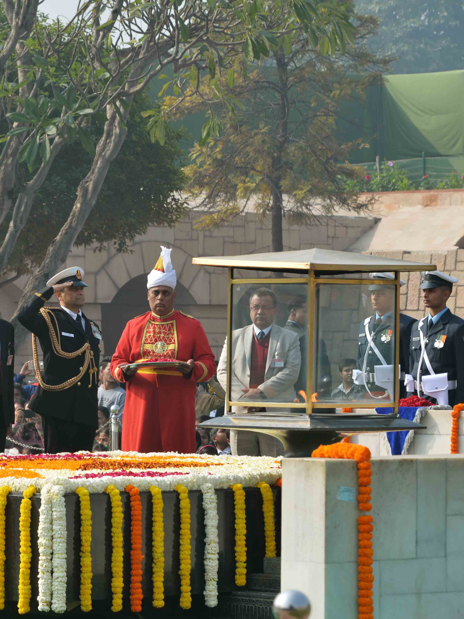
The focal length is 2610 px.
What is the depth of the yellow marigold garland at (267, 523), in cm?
1295.3
